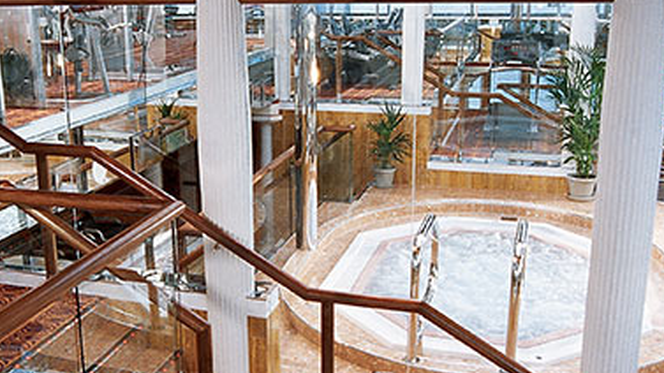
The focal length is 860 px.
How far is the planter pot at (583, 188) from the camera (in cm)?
726.6
